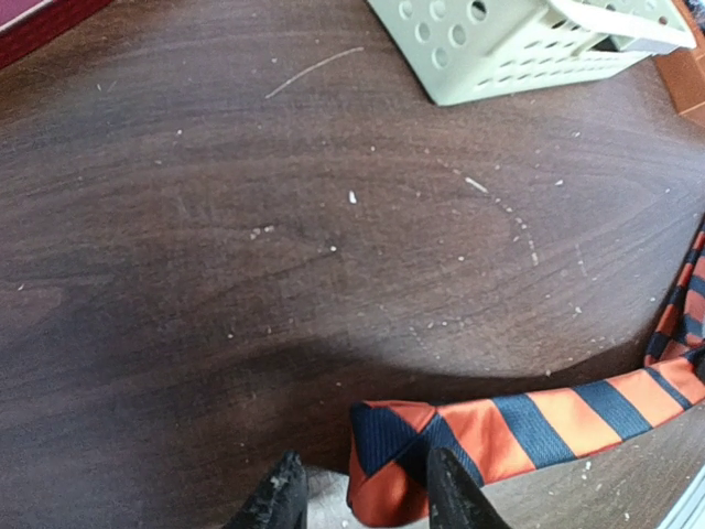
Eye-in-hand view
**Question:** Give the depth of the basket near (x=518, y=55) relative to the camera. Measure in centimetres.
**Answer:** 11.8

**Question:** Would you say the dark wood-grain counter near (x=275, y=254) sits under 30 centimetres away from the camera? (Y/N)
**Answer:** Y

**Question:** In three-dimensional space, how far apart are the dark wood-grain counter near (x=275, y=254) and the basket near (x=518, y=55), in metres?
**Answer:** 0.120

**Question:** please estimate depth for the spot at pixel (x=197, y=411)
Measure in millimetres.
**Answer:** 111

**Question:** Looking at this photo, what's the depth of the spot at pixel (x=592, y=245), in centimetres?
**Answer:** 18.4

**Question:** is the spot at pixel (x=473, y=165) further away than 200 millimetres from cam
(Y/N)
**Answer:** N

